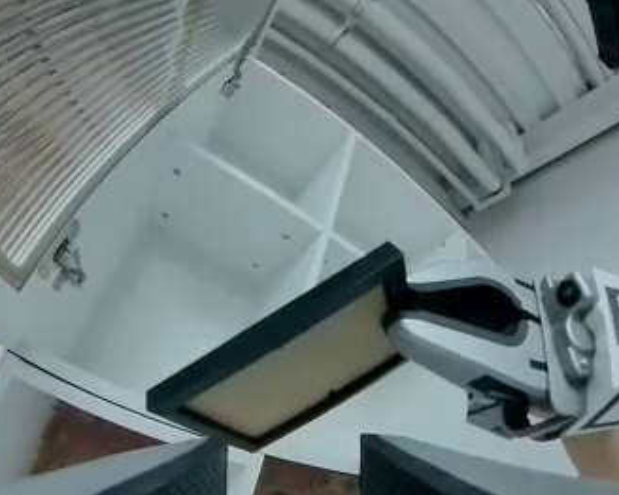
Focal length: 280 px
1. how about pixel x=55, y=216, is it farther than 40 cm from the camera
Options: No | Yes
No
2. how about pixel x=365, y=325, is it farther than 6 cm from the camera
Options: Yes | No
Yes
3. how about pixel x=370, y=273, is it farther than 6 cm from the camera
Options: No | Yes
Yes
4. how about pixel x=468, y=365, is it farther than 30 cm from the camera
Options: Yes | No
No
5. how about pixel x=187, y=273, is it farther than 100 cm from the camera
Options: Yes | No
No
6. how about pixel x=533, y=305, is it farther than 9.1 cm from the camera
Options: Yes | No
Yes
